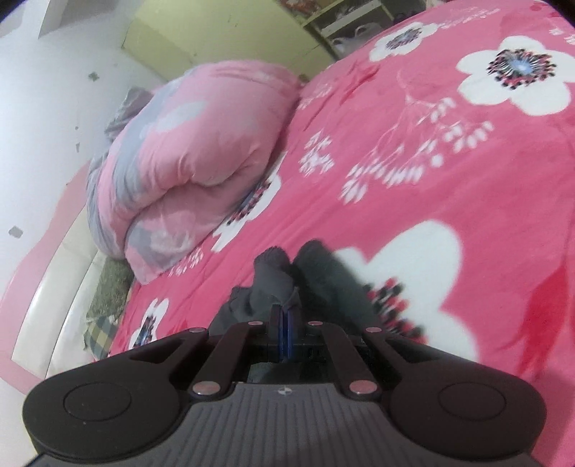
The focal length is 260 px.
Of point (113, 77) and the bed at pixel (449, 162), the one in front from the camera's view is the bed at pixel (449, 162).
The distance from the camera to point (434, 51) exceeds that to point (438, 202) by 138 millimeters.
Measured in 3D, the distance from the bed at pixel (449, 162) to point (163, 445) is 300 millimeters.
